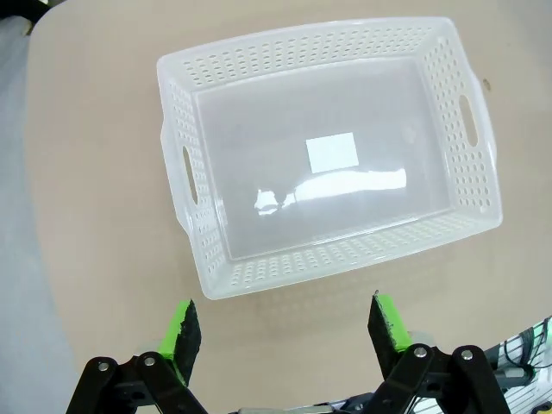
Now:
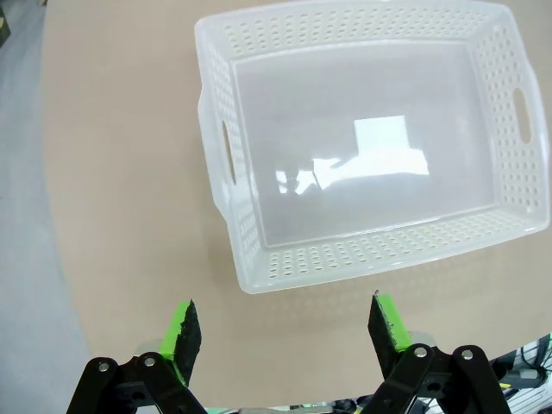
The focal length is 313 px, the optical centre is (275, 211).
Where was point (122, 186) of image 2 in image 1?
[101, 210]
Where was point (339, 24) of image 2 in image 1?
[287, 52]
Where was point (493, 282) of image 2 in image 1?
[457, 283]
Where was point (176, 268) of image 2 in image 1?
[152, 283]
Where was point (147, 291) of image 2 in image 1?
[127, 305]
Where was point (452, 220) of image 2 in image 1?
[407, 226]
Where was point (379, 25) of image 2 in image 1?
[325, 49]
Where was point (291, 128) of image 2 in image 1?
[249, 151]
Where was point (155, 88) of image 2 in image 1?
[128, 119]
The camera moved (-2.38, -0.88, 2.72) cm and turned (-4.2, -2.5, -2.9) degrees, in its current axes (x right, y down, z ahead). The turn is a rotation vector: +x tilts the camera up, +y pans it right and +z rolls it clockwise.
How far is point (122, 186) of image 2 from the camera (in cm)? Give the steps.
In image 1: (101, 210)
Lens distortion: too large to triangulate
Estimated depth ≈ 29.7 cm
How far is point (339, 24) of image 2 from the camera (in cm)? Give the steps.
In image 1: (287, 52)
Lens distortion: too large to triangulate
Estimated depth ≈ 23.0 cm
